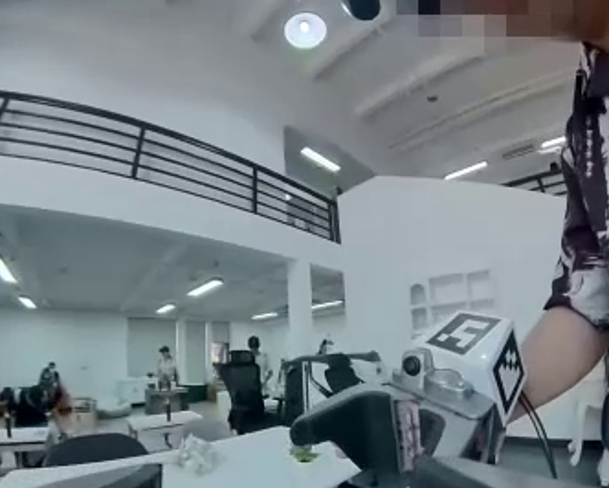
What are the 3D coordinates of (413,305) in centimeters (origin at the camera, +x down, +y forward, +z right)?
(71.0, 328.1, 136.3)

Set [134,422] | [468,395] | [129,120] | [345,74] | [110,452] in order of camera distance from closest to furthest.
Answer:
[468,395] < [110,452] < [134,422] < [129,120] < [345,74]

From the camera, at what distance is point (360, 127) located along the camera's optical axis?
6.651 metres

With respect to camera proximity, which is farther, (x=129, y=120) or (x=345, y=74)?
(x=345, y=74)

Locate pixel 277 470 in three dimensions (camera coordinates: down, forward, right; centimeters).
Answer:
(69.9, 66.8, -7.7)

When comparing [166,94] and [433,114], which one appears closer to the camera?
[166,94]

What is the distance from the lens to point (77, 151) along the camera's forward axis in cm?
244.1

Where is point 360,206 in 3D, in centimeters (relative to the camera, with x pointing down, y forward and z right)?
(-60.8, 450.1, 87.8)

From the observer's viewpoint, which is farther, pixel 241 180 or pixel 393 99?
pixel 393 99

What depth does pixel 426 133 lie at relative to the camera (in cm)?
673.8

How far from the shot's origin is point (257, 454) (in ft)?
2.650

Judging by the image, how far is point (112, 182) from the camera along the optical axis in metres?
2.412

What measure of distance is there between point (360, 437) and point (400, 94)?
685.4 cm

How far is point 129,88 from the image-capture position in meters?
3.158

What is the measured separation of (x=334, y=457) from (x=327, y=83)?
261.92 inches

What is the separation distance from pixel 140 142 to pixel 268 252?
6.554 feet

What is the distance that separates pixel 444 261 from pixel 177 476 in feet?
11.081

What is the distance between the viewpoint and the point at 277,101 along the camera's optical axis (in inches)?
197.60

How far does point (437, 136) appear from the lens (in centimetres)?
679.2

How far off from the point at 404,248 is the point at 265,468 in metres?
3.389

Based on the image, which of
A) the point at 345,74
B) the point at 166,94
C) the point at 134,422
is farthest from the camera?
the point at 345,74

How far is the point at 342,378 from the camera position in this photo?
2.480 metres

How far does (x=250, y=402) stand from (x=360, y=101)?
647.7 cm
